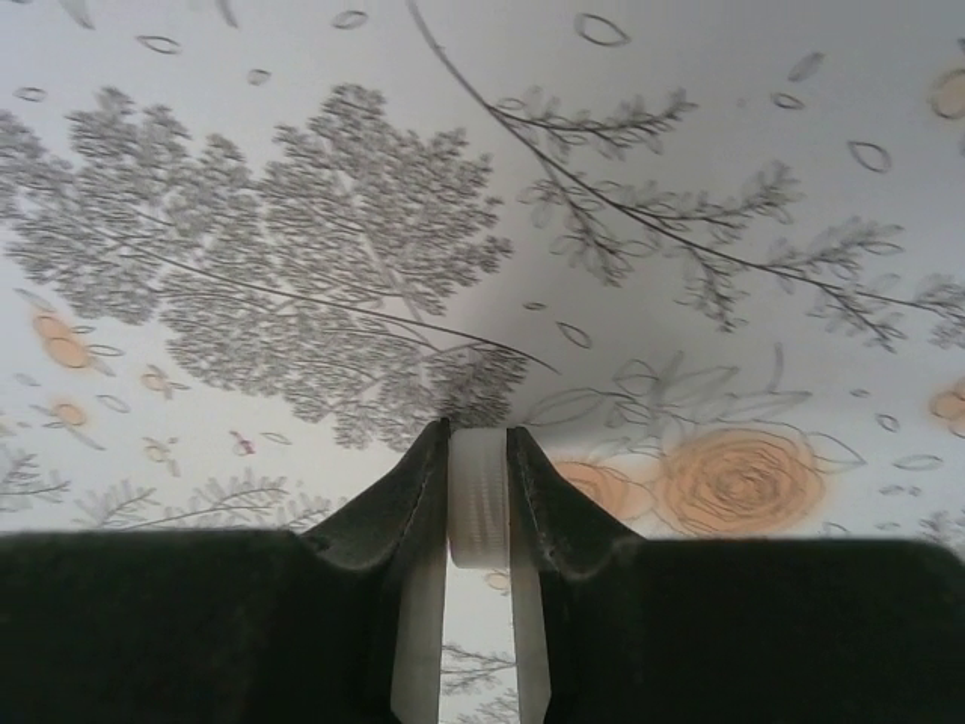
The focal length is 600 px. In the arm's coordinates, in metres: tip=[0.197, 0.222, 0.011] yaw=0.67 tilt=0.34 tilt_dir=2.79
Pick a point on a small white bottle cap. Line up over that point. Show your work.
Small white bottle cap: pixel (480, 498)
Where the gripper would land: (478, 435)
Offset right in the image ≈ 0.004 m
Offset up in the image ≈ -0.006 m
Image right, in the arm's axes = (cos(yaw), sin(yaw)) = (cos(0.67), sin(0.67)) = (0.784, 0.621)
Image up, in the arm's axes = (-sin(yaw), cos(yaw)) = (-0.621, 0.784)
Move = offset right * image right + offset up * image up = 0.004 * (0.784, 0.621) + (-0.006) * (-0.621, 0.784) = (0.007, -0.002) m
Target = tip + move = (0.197, 0.222) + (0.007, -0.002) = (0.204, 0.220) m
Distance to move = sqrt(0.007^2 + (-0.002)^2) = 0.007 m
Lined up before moving (within 0.02 m)? 0.007 < 0.02, so yes
